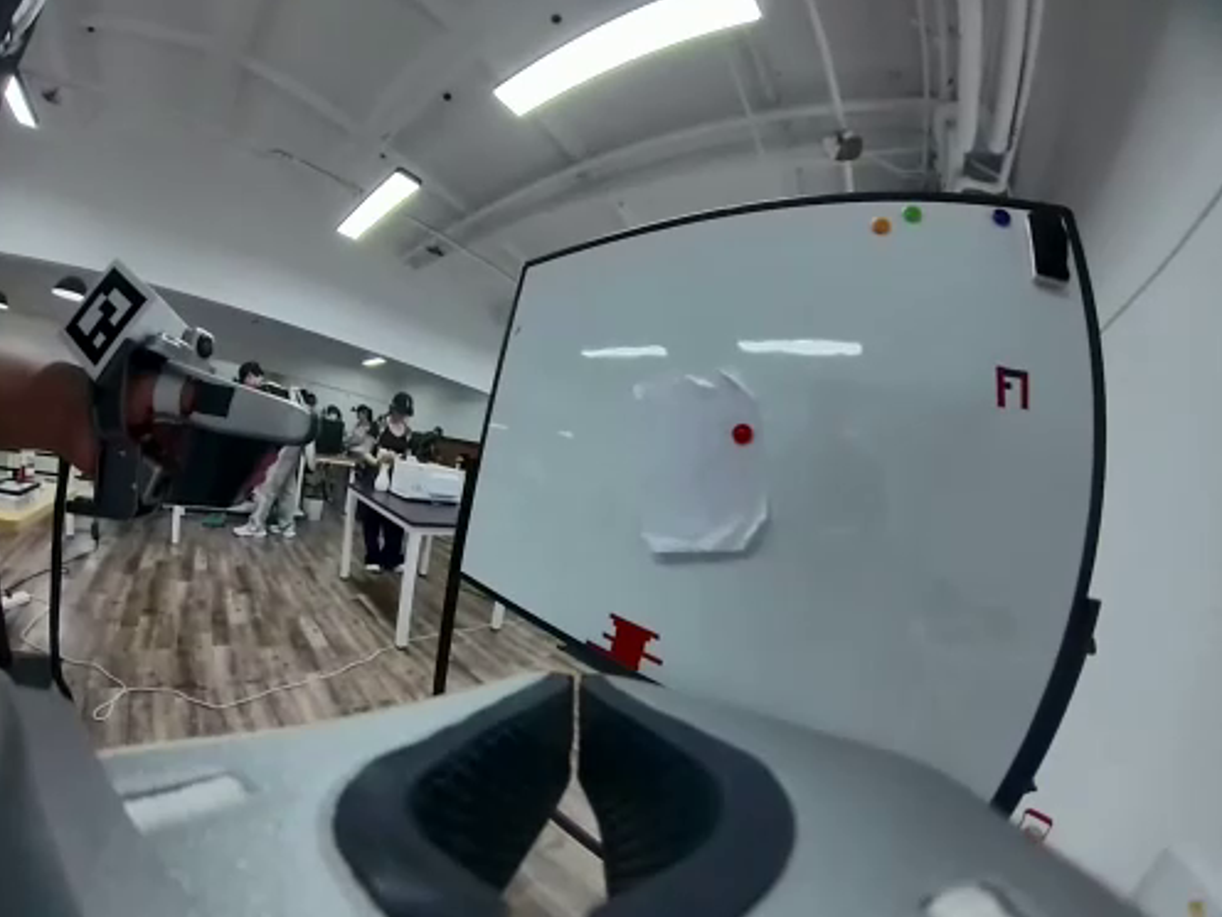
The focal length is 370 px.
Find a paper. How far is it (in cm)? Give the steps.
Location: (705, 491)
Opposite edges: (640, 466), (766, 459)
Size in the image = sqrt((766 - 640)**2 + (466 - 459)**2) = 126 px
Actual size ~ 21.4 cm
Depth = focal length * actual size / size in the image = 370 * 21.4 / 126 = 62.8 cm
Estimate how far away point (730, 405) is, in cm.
57.7
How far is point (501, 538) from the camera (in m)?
0.909
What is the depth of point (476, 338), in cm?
513.3
